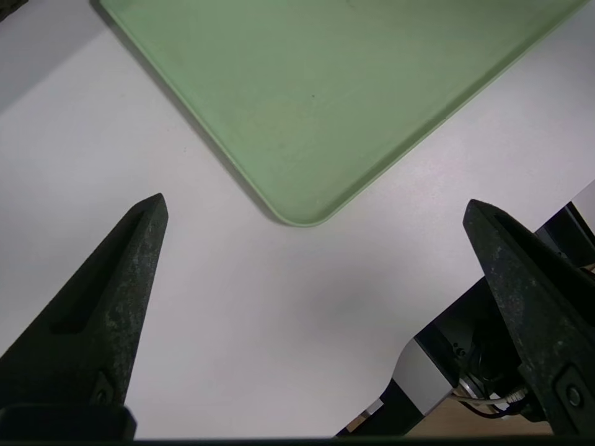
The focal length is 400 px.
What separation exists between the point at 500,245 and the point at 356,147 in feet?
0.818

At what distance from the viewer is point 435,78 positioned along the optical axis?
34.9 cm

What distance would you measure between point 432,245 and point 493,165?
0.092 metres

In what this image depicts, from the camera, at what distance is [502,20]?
353 mm

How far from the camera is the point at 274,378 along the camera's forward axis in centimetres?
35.5

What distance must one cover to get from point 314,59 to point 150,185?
170 millimetres

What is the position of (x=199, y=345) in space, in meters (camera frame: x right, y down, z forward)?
(-0.084, 0.106, 0.341)

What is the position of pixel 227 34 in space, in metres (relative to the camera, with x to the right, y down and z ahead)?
(-0.056, -0.151, 0.318)

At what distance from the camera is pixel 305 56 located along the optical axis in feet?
1.081

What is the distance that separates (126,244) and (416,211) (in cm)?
30.3

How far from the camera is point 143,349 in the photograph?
334 millimetres

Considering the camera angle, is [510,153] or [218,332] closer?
[218,332]

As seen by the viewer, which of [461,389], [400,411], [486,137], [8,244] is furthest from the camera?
[461,389]

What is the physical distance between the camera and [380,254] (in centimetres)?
35.9

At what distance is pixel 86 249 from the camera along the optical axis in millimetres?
319

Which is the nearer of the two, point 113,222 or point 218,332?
point 113,222

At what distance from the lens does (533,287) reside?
0.091 meters

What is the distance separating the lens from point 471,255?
1.224 feet

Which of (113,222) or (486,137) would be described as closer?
(113,222)

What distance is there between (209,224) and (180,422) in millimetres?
177

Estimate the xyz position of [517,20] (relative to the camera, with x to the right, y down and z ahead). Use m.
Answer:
(0.194, -0.179, 0.355)

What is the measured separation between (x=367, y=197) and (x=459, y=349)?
28.3 cm

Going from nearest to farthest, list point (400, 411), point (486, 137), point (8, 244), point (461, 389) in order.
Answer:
point (8, 244)
point (486, 137)
point (400, 411)
point (461, 389)
